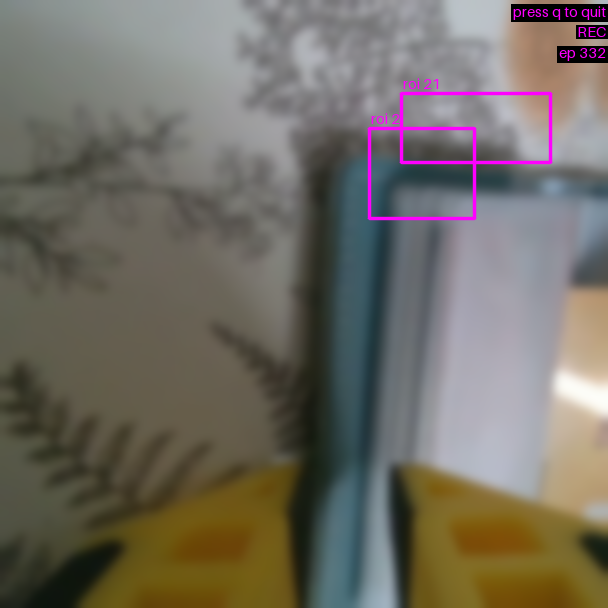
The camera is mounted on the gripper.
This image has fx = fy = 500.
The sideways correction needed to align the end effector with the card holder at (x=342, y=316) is 0.002m to the left.
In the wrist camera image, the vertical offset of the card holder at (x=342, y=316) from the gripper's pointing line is 0.031m up.
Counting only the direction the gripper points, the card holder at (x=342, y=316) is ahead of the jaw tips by 0.011m.
